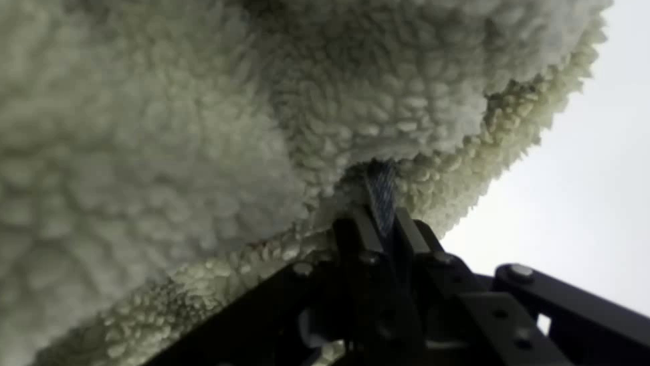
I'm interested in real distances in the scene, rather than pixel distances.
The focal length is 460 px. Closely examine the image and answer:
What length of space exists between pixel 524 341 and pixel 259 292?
0.059 meters

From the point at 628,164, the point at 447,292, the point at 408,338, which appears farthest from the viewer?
the point at 628,164

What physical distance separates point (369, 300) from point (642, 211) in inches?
12.73

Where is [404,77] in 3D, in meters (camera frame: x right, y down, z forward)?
(0.019, -0.025, 0.112)

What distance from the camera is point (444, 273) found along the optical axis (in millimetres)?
122

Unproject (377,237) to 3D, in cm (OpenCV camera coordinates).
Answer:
(1.6, 1.7, 14.6)

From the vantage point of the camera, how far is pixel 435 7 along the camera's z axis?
0.313 ft

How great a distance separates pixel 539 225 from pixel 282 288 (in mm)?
281

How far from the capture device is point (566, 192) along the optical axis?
33.3 centimetres

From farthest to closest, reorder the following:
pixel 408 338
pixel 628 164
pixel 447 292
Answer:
pixel 628 164 → pixel 447 292 → pixel 408 338

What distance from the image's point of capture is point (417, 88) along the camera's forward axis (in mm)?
114

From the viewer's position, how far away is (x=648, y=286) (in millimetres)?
378

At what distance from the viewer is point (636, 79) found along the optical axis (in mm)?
298

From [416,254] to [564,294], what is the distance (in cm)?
3.6

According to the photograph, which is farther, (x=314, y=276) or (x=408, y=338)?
(x=314, y=276)

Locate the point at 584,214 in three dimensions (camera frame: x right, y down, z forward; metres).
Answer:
(0.183, 0.022, 0.340)

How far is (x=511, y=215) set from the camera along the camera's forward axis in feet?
1.114

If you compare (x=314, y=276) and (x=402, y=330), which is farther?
(x=314, y=276)

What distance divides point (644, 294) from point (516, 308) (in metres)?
0.355

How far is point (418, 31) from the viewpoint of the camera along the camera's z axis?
103 mm

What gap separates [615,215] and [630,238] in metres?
0.027

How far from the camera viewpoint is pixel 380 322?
94 millimetres

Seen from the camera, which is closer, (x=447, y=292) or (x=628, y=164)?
(x=447, y=292)
